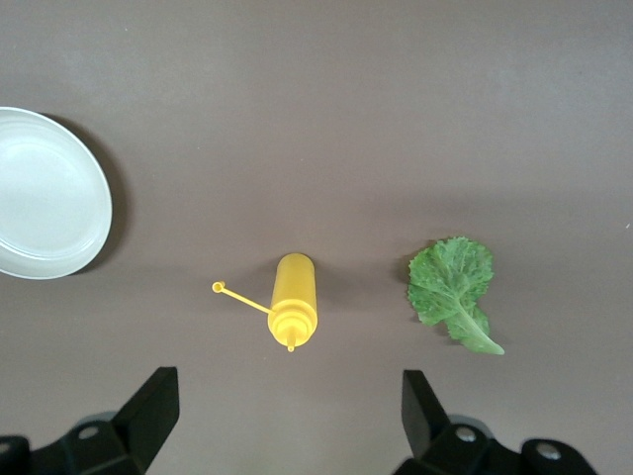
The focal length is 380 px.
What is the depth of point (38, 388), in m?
0.536
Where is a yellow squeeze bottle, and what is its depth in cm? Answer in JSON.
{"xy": [293, 319], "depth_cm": 34.8}
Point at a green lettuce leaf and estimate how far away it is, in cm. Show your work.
Location: (451, 272)
Endpoints: (445, 240), (458, 339)
Size in the image = √((458 - 445)² + (339 - 240)²) = 100 px
Physical size ≈ 13.4 cm
Distance from the camera = focal length × physical size / size in the image = 380 × 13.4 / 100 = 50.9 cm
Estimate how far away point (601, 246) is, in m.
0.495
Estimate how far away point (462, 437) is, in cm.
10.2
